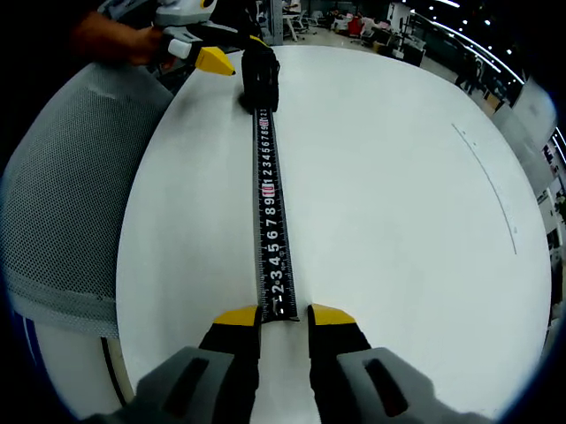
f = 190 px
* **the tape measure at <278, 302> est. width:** 2.3 centimeters
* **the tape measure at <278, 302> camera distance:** 12.0 centimeters
